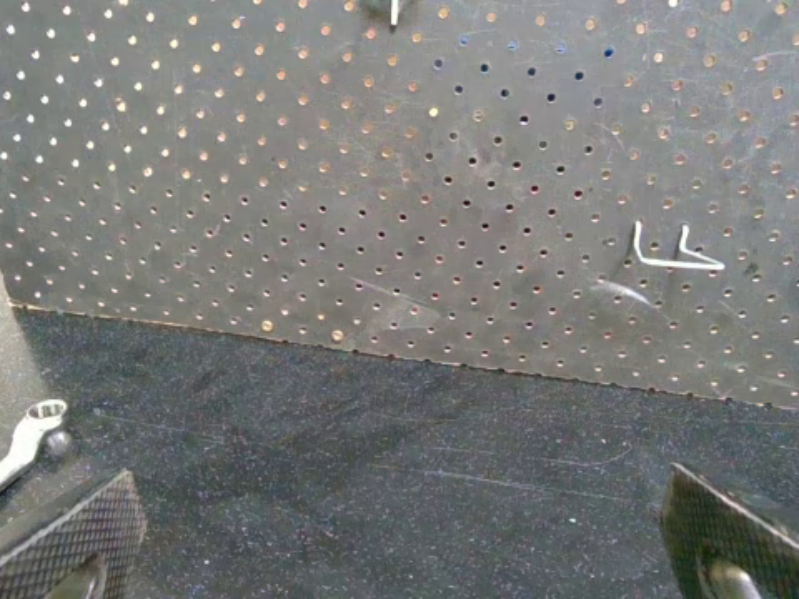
* **the metal hook located at x=708, y=265 offset left or right of the fingertips:** 17.9cm right
* **forward gripper travel left to the metal hook located at x=708, y=265:** 24.3cm
* **fingers to the pegboard located at x=275, y=168 forward along the approach axis:** 26.7cm
